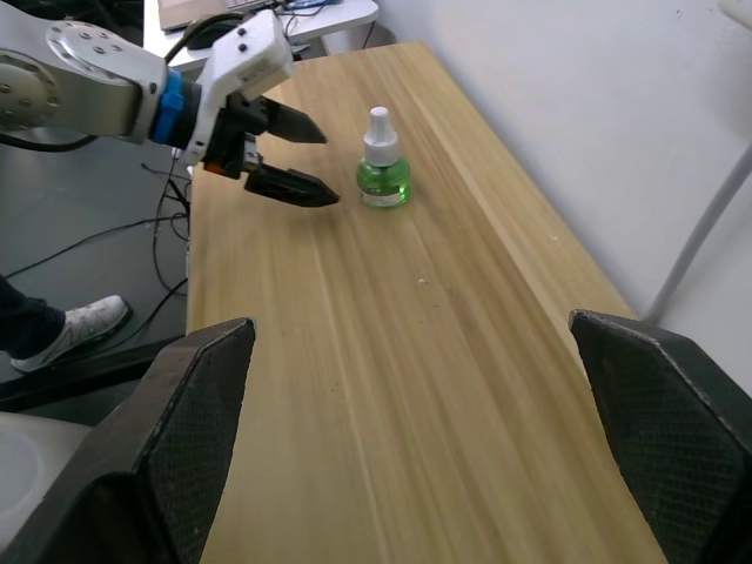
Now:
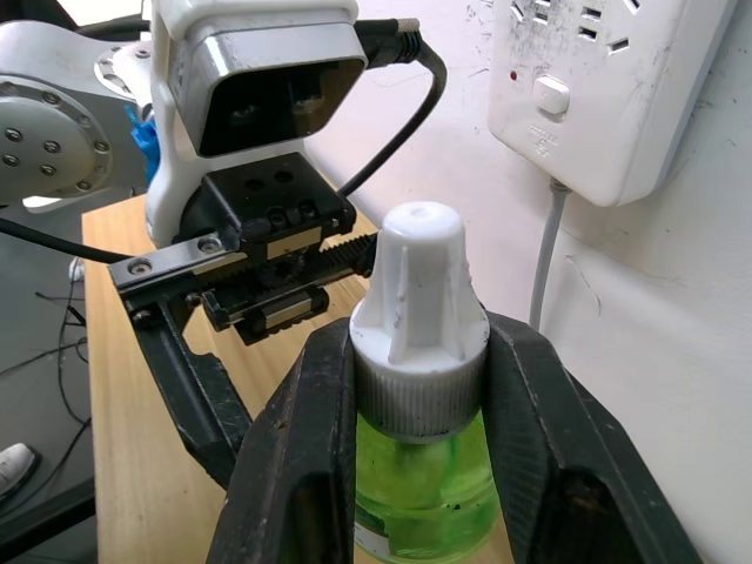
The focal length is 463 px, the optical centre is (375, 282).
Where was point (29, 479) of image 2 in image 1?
[122, 328]
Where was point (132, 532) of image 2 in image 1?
hidden
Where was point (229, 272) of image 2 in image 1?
moved
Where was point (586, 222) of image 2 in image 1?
out of view
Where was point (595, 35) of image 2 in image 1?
out of view
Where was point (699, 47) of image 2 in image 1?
out of view
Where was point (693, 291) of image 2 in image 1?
out of view
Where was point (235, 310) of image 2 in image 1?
moved
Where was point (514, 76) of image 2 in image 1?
out of view
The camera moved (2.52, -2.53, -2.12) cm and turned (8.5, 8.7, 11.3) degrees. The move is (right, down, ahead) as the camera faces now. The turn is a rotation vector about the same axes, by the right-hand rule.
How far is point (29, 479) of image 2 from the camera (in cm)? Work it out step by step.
Same point in image 1: (122, 328)
Lens distortion: small
With the camera's turn undone = (122, 328) rotated by (-8.5, -8.7, -11.3) degrees = (34, 471)
Disparity in y = 471 − 479 = -8 px, too small to triangulate
Depth by eye ≈ 95.3 cm
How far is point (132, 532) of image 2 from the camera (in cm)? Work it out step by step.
Same point in image 1: hidden, so can't triangulate
Depth by eye ≈ 26.8 cm
